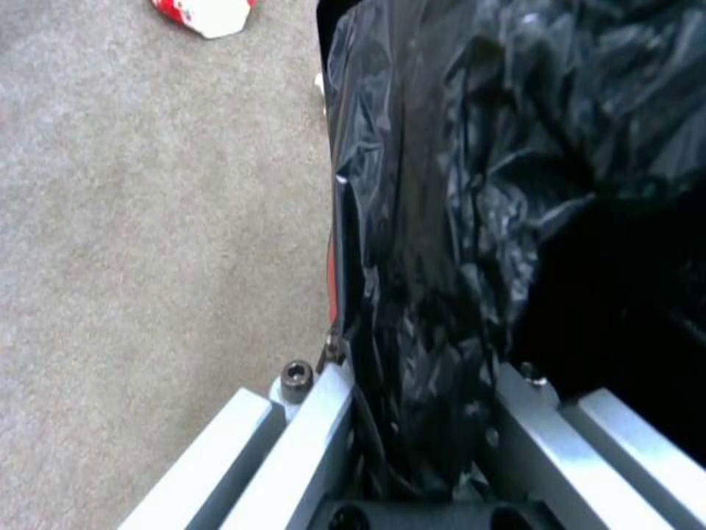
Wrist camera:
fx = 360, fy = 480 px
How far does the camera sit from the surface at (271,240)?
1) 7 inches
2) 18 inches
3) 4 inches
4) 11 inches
2
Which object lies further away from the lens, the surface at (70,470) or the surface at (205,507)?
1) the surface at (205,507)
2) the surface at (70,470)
2
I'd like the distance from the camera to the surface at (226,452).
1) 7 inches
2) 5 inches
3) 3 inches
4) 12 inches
3
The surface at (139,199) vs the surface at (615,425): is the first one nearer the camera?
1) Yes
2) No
2
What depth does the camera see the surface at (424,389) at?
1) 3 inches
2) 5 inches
1
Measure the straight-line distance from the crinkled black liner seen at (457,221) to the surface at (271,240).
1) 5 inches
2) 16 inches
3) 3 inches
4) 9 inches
2
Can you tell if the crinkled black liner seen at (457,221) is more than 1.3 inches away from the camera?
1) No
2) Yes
2
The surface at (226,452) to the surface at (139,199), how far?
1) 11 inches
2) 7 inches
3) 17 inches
3
